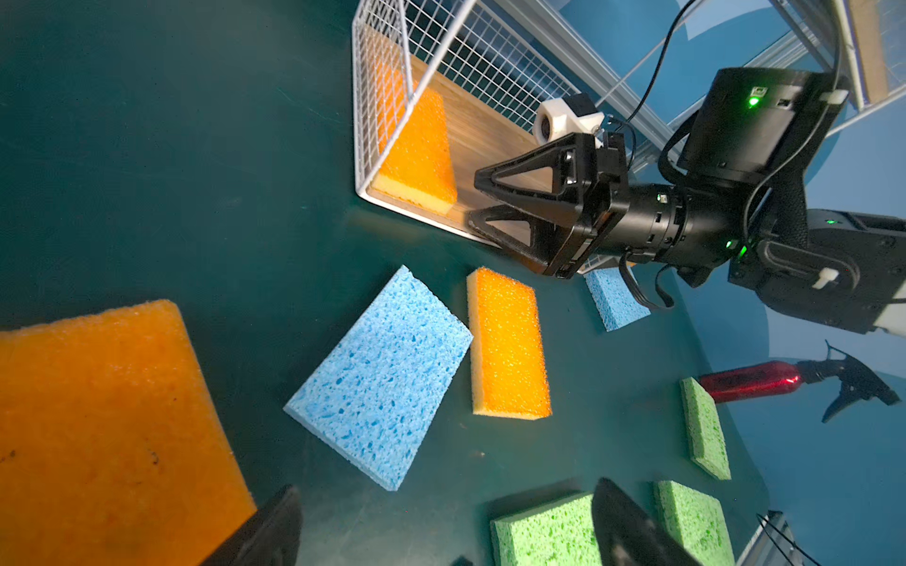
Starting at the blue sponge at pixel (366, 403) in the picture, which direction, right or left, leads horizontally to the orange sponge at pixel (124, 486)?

Left

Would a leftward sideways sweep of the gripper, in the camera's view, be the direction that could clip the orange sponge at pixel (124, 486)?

Yes

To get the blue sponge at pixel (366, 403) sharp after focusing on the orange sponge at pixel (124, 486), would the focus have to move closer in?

No

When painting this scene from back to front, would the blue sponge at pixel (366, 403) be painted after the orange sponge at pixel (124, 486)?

No

